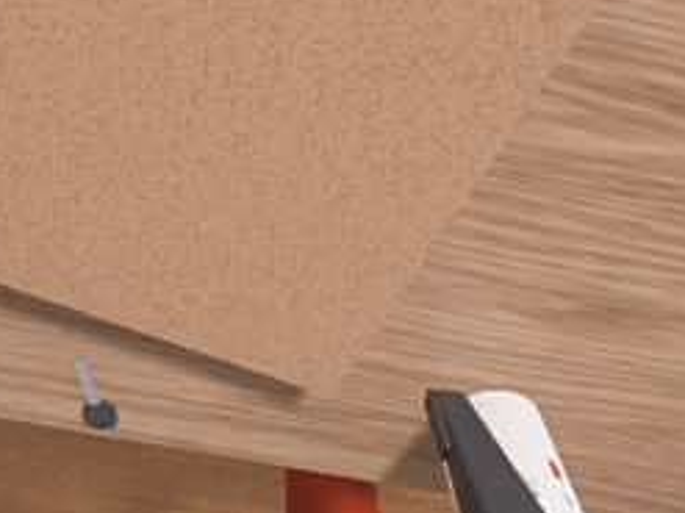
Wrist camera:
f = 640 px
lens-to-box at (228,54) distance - 21.5 cm
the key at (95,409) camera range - 32.7 cm
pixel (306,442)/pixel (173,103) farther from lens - pixel (306,442)
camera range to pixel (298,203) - 24.5 cm
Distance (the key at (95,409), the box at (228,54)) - 21.0 cm
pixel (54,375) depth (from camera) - 31.7 cm
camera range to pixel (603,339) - 32.7 cm
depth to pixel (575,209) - 28.8 cm
